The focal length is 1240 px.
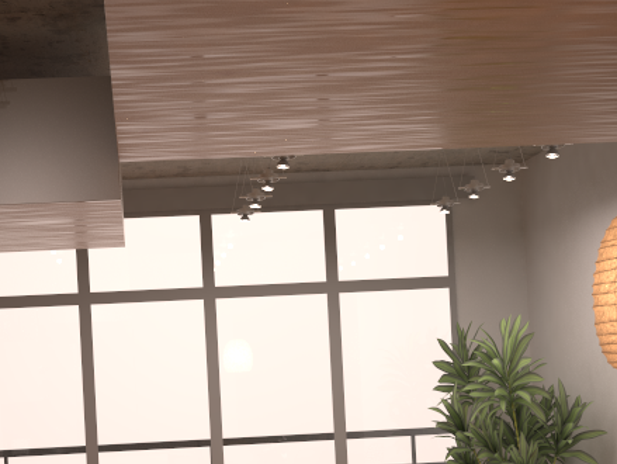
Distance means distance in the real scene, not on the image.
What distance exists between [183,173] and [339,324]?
1770 millimetres

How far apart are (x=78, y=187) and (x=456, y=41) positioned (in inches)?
91.5

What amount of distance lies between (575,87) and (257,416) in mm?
5839

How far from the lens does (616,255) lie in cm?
321

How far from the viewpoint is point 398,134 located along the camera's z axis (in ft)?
18.0

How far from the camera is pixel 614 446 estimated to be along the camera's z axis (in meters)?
8.66

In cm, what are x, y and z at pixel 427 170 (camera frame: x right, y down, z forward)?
(98, -49, 1050)

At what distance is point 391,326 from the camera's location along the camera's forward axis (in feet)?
33.8

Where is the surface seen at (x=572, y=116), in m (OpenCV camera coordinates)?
(1.09, -0.47, 5.34)

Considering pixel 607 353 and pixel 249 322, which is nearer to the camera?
pixel 607 353

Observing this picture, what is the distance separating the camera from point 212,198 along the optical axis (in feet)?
33.4

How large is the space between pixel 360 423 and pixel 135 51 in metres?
6.78

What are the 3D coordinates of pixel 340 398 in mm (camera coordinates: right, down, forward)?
(266, 1370, 10178)

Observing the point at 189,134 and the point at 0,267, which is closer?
the point at 189,134

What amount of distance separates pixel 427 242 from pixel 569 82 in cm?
579

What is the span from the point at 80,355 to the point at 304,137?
16.6 feet

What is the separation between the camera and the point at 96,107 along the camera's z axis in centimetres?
575

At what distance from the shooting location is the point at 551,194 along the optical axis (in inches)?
389

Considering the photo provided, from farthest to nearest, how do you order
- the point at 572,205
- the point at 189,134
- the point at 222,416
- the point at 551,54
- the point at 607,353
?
the point at 222,416
the point at 572,205
the point at 189,134
the point at 551,54
the point at 607,353

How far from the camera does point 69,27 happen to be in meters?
5.69

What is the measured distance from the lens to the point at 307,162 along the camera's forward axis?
32.4 feet

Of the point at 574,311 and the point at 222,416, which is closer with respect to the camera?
the point at 574,311

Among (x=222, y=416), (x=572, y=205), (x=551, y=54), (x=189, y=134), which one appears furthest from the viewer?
(x=222, y=416)
